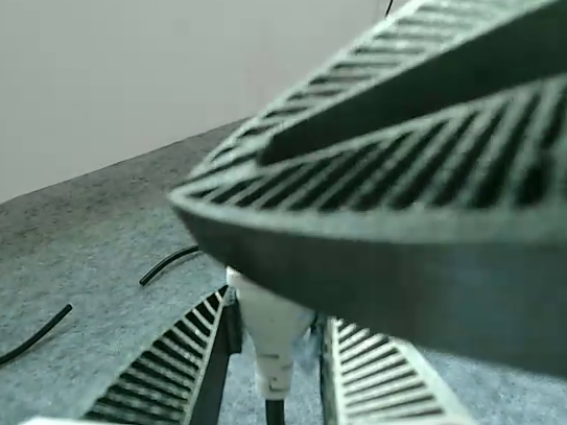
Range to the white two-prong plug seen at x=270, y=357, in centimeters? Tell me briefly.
12.3 centimeters, roughly.

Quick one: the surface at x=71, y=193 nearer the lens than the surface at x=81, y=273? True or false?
false

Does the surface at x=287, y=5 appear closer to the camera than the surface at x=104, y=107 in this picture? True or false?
false

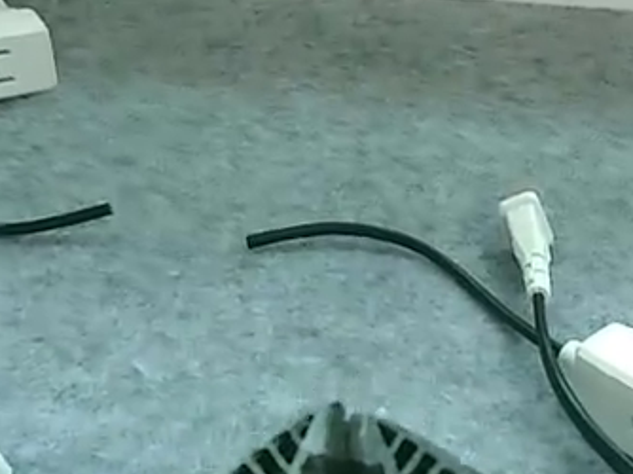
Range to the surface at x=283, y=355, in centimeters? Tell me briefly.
25.3 centimeters, roughly.

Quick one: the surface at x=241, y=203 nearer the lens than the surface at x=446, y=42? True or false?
true

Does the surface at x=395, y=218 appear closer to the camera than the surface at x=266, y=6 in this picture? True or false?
true

